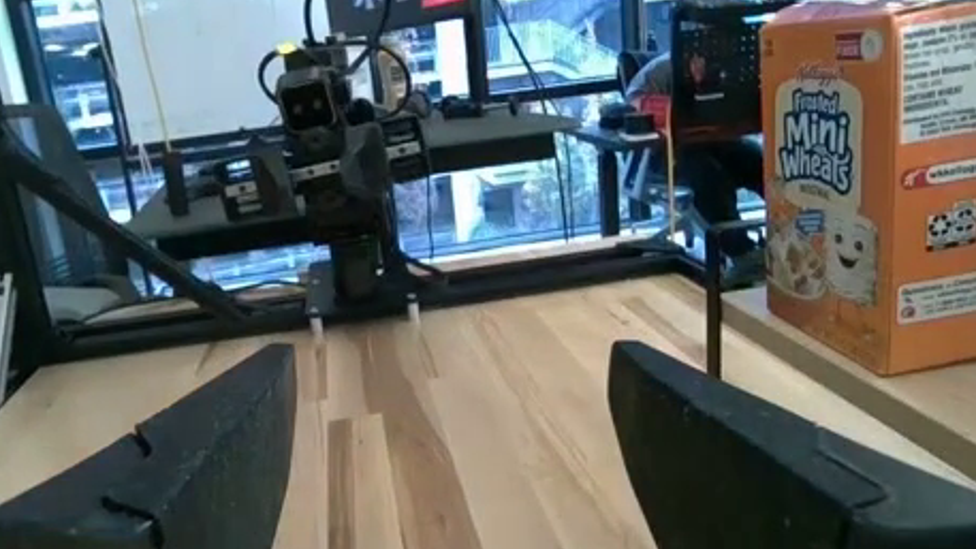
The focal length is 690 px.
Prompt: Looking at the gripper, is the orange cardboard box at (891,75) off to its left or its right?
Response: Aligning the TCP with the orange cardboard box at (891,75) requires a shift to the right.

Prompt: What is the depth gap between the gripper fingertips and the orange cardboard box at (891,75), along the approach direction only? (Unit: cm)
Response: Only counting the approach direction, the orange cardboard box at (891,75) is forward of the fingertip plane by 11.8 cm.

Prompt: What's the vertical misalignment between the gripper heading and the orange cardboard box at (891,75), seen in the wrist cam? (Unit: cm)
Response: To bring the jaws onto the orange cardboard box at (891,75) vertically in the wrist view, the gripper should travel 3.2 cm up.

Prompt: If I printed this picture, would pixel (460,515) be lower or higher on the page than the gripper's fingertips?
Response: In the picture, pixel (460,515) appears lower than the gripper's fingertips.

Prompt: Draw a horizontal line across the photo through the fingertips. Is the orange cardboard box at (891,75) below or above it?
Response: In the photo, the orange cardboard box at (891,75) is above the fingertips.

